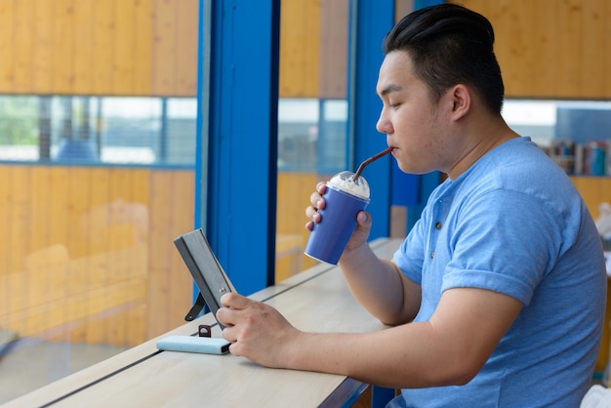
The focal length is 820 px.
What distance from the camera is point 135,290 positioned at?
168cm

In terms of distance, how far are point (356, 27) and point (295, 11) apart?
97 centimetres

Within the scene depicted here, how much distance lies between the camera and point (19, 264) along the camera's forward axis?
126 cm

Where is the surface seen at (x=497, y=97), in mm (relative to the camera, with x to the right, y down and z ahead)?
(341, -190, 1464)

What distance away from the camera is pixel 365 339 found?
1.28 metres

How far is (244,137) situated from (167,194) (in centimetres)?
36

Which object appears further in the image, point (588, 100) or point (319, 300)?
point (588, 100)

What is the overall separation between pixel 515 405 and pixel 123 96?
905 millimetres

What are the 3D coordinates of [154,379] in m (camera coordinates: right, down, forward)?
(-0.23, 0.27, 1.27)

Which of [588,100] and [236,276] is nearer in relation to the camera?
[236,276]

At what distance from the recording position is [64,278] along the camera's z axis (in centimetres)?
140

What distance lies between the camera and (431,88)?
143cm

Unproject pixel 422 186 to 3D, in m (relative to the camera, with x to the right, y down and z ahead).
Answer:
(0.71, -0.10, 5.02)

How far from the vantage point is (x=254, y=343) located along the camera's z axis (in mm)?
1350

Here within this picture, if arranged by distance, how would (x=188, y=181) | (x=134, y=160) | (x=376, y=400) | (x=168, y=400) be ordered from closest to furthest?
1. (x=168, y=400)
2. (x=134, y=160)
3. (x=188, y=181)
4. (x=376, y=400)

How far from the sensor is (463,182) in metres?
1.45

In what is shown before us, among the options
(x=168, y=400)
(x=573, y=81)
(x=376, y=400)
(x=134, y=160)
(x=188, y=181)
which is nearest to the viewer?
(x=168, y=400)

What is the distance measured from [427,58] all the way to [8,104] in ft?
2.29

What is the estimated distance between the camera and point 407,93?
1.45 metres

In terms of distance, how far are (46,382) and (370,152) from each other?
2566 millimetres

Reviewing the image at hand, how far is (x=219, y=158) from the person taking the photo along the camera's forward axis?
2129 mm

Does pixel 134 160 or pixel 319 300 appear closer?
pixel 134 160

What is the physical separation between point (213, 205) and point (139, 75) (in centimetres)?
57
